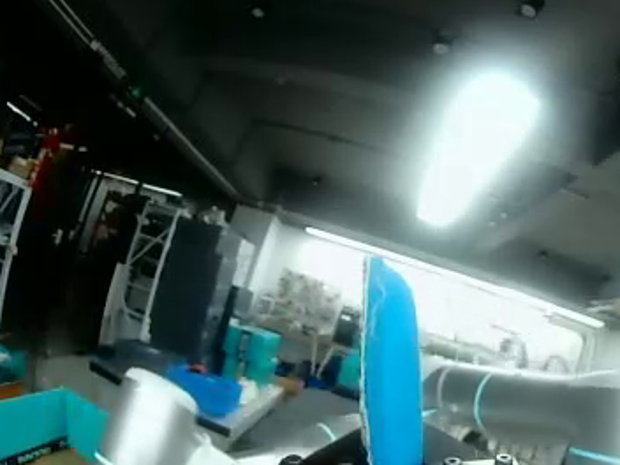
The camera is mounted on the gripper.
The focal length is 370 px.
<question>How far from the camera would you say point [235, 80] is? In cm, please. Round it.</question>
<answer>It's about 386 centimetres away.</answer>
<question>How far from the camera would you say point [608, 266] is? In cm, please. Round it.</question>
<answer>It's about 413 centimetres away.</answer>
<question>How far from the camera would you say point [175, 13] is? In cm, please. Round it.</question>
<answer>It's about 295 centimetres away.</answer>
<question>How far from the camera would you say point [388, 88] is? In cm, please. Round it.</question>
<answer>It's about 298 centimetres away.</answer>
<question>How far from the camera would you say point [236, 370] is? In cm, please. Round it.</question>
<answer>It's about 200 centimetres away.</answer>
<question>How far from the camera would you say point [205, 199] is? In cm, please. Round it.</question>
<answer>It's about 602 centimetres away.</answer>
